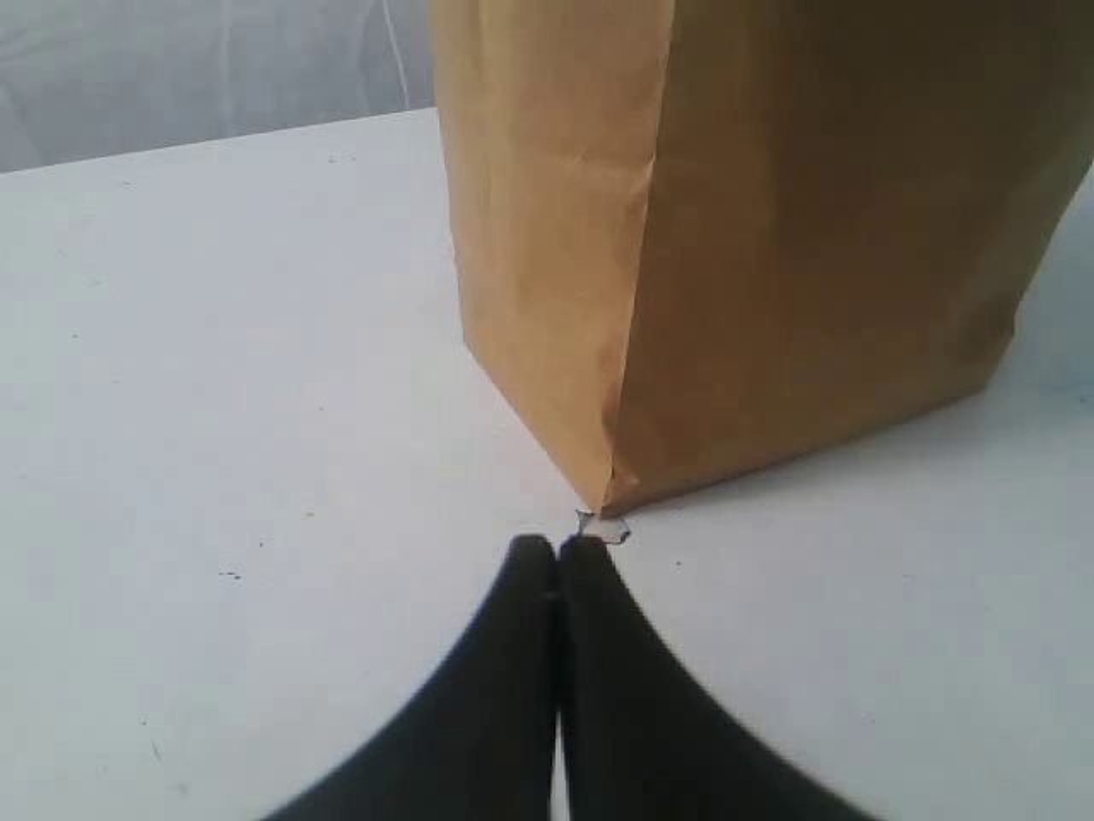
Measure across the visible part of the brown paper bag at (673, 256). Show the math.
True size ≈ 22.8 cm
Opposite edges: (458, 256), (1040, 256)
Apparent size = 1040 - 458 = 582 px
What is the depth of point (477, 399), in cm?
38.3
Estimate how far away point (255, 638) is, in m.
0.282
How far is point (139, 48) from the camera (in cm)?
66.8
